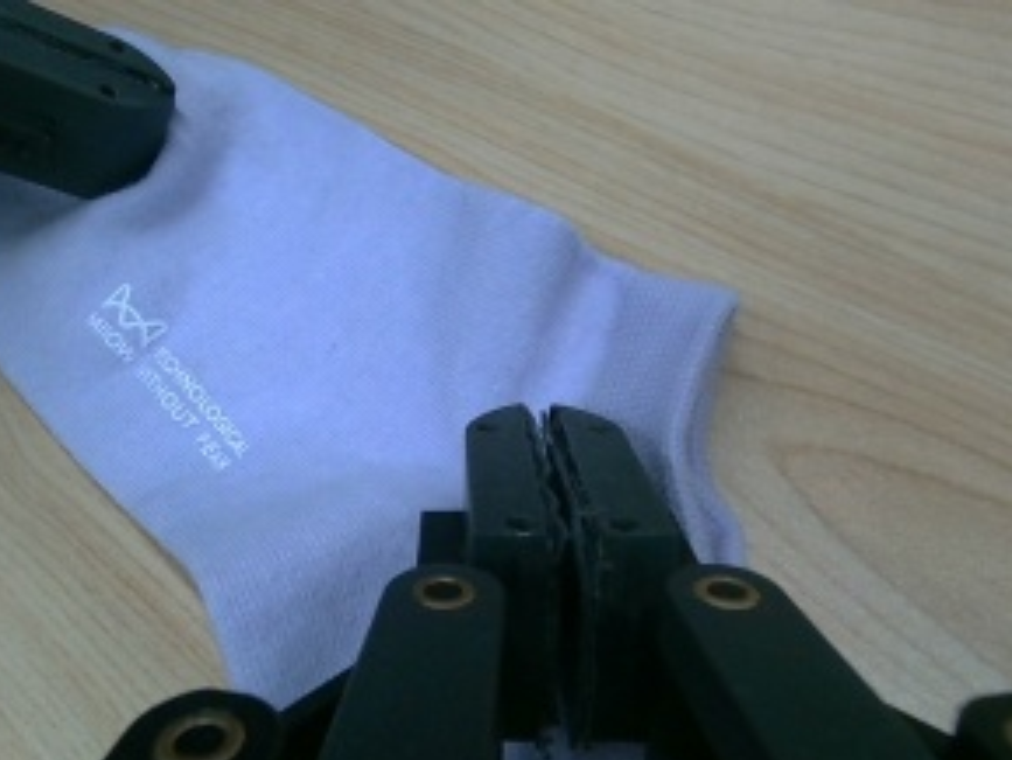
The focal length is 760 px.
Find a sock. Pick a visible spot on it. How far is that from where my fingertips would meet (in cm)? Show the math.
Where the fingertips would meet: at (531, 464), depth ≈ 11.2 cm
Sock: at (257, 323), depth ≈ 12.9 cm
Ahead = object depth − fingertip depth = 12.9 − 11.2 = 1.7 cm
Right of the fingertips ≈ -4.5 cm
Down from the fingertips ≈ -2.3 cm
Total distance = √(ahead² + right² + down²) = √(1.7² + (-4.5)² + (-2.3)²) = 5.3 cm
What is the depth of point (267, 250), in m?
0.136
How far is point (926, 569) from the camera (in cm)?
10.7
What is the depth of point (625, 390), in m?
0.098
